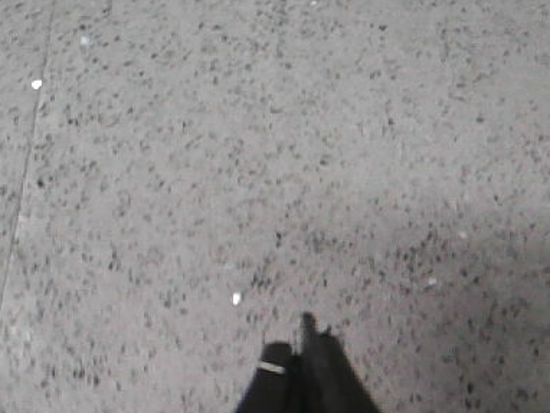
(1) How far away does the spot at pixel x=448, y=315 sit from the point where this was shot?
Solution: 8.8 inches
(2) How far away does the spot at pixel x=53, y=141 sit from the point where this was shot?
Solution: 9.8 inches
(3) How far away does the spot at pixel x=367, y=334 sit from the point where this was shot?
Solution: 8.8 inches
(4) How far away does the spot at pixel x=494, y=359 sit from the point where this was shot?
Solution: 8.7 inches
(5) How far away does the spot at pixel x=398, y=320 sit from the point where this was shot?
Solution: 8.9 inches
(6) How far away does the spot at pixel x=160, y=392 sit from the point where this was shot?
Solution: 8.8 inches
